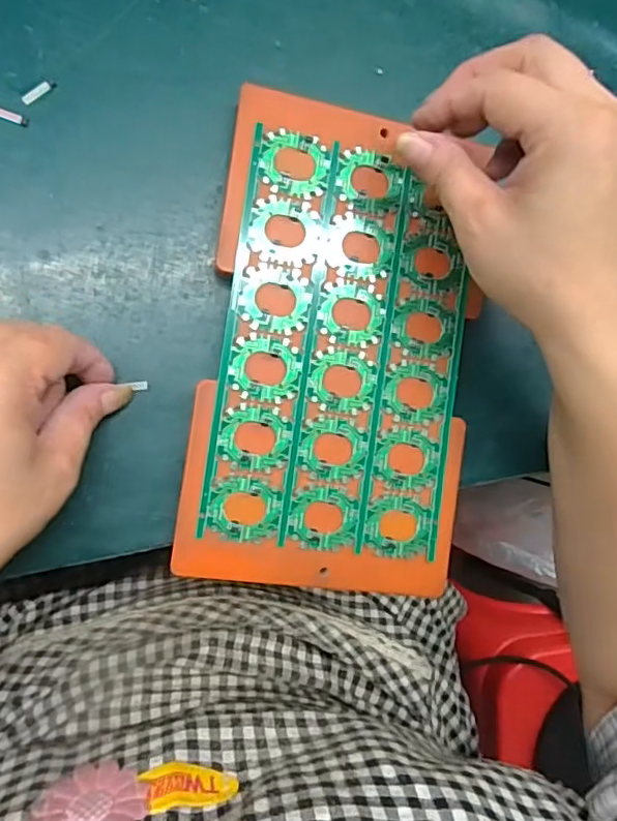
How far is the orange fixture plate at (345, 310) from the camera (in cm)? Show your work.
Edges: (369, 114), (305, 588)
Real size ≈ 24.1 cm
Apparent size = sqrt((369 - 305)^2 + (588 - 114)^2) = 478 px
Focal length ≈ 580 px
Distance = focal length * real size / apparent size = 580 * 24.1 / 478 = 29.2 cm
